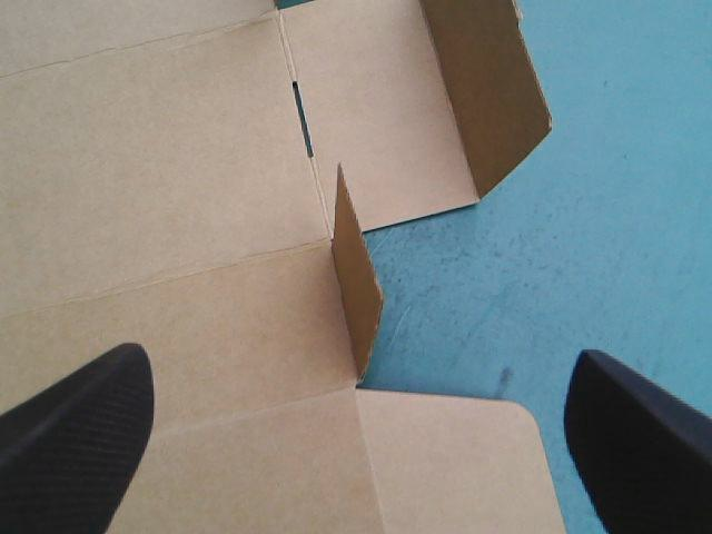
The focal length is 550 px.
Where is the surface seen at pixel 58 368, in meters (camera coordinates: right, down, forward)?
(-0.187, 0.081, 0.350)

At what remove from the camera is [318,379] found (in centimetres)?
34.5

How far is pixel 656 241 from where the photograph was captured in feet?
1.185

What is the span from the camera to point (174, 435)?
336 mm

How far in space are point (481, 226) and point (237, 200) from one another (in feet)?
0.549

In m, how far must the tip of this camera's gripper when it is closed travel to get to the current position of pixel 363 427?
0.230

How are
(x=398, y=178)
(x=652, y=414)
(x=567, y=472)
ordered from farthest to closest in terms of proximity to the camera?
(x=398, y=178)
(x=567, y=472)
(x=652, y=414)

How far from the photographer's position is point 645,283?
35.4 cm

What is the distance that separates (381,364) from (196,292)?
0.130 m

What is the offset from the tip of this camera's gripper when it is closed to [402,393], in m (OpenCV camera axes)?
(0.028, 0.062, 0.218)

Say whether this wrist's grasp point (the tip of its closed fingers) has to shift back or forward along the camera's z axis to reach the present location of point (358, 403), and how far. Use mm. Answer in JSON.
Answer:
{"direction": "forward", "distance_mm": 218}

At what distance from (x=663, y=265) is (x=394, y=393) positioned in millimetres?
192

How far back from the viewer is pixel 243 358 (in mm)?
350

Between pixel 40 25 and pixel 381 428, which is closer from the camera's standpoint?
pixel 381 428

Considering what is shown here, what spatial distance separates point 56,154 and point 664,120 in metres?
0.428

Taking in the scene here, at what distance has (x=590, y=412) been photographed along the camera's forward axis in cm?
11.1

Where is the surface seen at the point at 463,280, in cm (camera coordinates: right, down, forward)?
(7.1, 2.6, 36.0)

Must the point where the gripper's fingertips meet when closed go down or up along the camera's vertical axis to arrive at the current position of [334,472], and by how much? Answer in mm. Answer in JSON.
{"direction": "down", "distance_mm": 106}

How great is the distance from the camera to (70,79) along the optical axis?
0.411 meters

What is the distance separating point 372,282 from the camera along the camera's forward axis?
26.1 centimetres

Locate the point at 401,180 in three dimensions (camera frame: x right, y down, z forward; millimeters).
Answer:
(32, -42, 380)

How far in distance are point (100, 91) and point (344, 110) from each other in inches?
7.08

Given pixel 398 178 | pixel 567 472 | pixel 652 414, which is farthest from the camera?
pixel 398 178

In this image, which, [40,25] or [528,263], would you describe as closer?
[528,263]

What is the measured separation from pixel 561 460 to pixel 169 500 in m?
0.232

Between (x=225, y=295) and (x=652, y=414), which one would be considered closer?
(x=652, y=414)

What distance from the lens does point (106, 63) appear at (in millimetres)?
414
